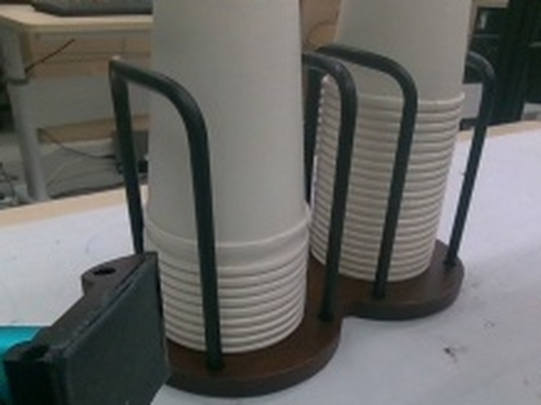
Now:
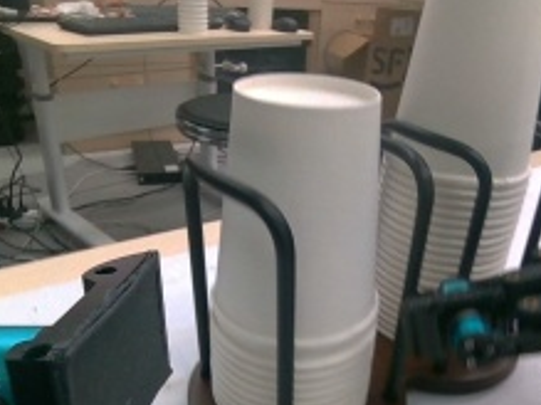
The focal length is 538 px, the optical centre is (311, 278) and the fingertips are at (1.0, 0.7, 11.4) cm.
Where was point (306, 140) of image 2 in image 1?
[222, 34]
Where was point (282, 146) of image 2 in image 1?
[199, 40]
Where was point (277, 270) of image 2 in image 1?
[191, 162]
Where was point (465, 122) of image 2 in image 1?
[395, 45]
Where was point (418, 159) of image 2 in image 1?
[344, 71]
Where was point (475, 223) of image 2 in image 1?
[402, 143]
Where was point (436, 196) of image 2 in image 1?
[359, 107]
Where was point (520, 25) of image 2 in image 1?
out of view
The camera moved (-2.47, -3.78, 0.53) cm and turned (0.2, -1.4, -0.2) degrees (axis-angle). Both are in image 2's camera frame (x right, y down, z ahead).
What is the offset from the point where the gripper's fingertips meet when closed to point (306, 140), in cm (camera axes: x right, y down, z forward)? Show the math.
In image 1: (222, 34)
Lens distortion: small
Without the rotation = (222, 34) rotated by (-0.2, 1.4, 0.2) degrees = (236, 37)
Disparity in y = 37 − 140 = -103 px
Pixels from centre = 37 − 278 = -241 px
Depth = (focal length × move down − pixels from centre × move ahead) ÷ disparity = (538 × (-3.78) − (-241) × 0.53) ÷ (-103) = (-2033.64 − (-127.73)) ÷ (-103) = -1905.91 ÷ (-103) = 18.5 cm
Right of the camera = (x − centre x) × depth ÷ focal length = (306 − 311) × 18.5 ÷ 538 = -0.2 cm
Down from the camera = (y − centre y) × depth ÷ focal length = (140 − 278) × 18.5 ÷ 538 = -4.7 cm
Offset = (right, down, depth) − fingertips = (-0.2, -4.7, 18.5) − (1.0, 0.7, 11.4) = (-1.2, -5.4, 7.1) cm
Would the fingertips close on that exact spot? no
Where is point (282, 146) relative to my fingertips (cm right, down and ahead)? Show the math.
In image 1: (199, 40)
Lens distortion: small
Without the rotation = (199, 40) rotated by (-0.2, 1.4, 0.2) degrees = (214, 43)
Disparity in y = 43 − 146 = -103 px
Pixels from centre = 43 − 278 = -235 px
Depth = (focal length × move down − pixels from centre × move ahead) ÷ disparity = (538 × (-3.78) − (-235) × 0.53) ÷ (-103) = (-2033.64 − (-124.55)) ÷ (-103) = -1909.09 ÷ (-103) = 18.5 cm
Right of the camera = (x − centre x) × depth ÷ focal length = (282 − 311) × 18.5 ÷ 538 = -1.0 cm
Down from the camera = (y − centre y) × depth ÷ focal length = (146 − 278) × 18.5 ÷ 538 = -4.5 cm
Offset = (right, down, depth) − fingertips = (-1.0, -4.5, 18.5) − (1.0, 0.7, 11.4) = (-2.0, -5.2, 7.1) cm
Would the fingertips close on that exact spot? no
